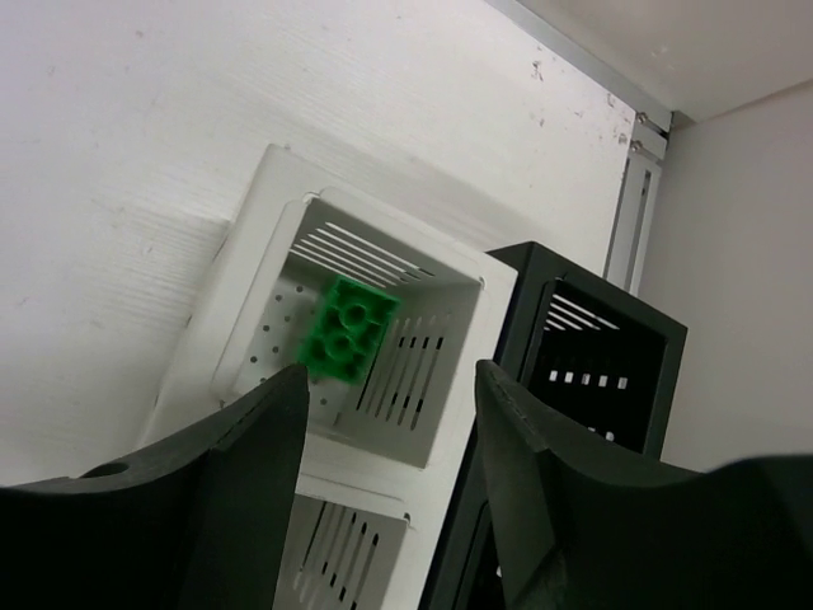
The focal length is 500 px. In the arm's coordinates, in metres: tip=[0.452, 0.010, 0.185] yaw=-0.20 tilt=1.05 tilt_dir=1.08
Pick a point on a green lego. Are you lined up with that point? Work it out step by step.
Green lego: at (346, 337)
Spot straight below the gripper: (277, 369)
Gap right in the image ≈ 0.014 m
Gap up in the image ≈ 0.015 m
Image right, in the arm's axes = (cos(yaw), sin(yaw)) = (cos(-0.20), sin(-0.20)) = (0.980, -0.199)
Image up, in the arm's axes = (-sin(yaw), cos(yaw)) = (0.199, 0.980)
Move = gap right · image right + gap up · image up = 0.014 · (0.980, -0.199) + 0.015 · (0.199, 0.980) = (0.017, 0.012) m
Goal = tip + move = (0.452, 0.010) + (0.017, 0.012) = (0.469, 0.022) m
Length of the move = √(0.017² + 0.012²) = 0.021 m
Lined up (within 0.02 m)? 0.021 ≥ 0.02, so no
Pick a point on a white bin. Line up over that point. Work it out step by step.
White bin: at (261, 311)
Spot straight below the gripper: (277, 369)
Gap right in the image ≈ -0.034 m
Gap up in the image ≈ 0.020 m
Image right, in the arm's axes = (cos(yaw), sin(yaw)) = (cos(-0.20), sin(-0.20)) = (0.980, -0.199)
Image up, in the arm's axes = (-sin(yaw), cos(yaw)) = (0.199, 0.980)
Move = gap right · image right + gap up · image up = -0.034 · (0.980, -0.199) + 0.020 · (0.199, 0.980) = (-0.029, 0.026) m
Goal = tip + move = (0.452, 0.010) + (-0.029, 0.026) = (0.423, 0.036) m
Length of the move = √((-0.029)² + 0.026²) = 0.039 m
Lined up before the move (within 0.02 m)? 0.039 ≥ 0.02, so no
